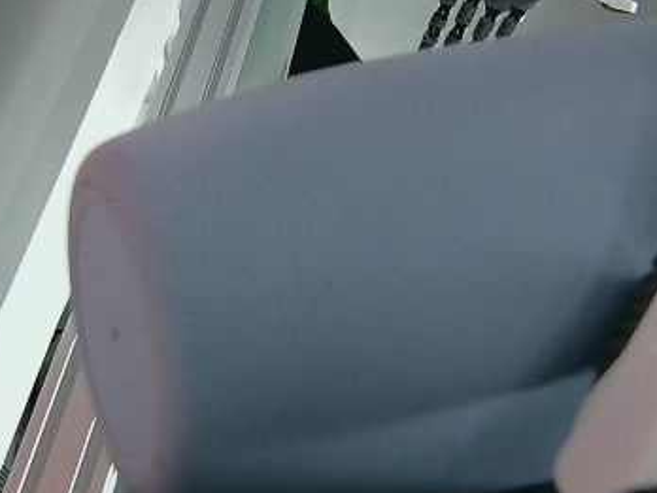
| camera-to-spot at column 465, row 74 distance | 13.3cm |
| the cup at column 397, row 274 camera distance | 11.3cm |
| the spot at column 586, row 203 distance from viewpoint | 10.5cm |
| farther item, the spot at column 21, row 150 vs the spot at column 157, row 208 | The spot at column 21, row 150 |
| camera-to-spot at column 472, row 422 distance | 10.6cm |
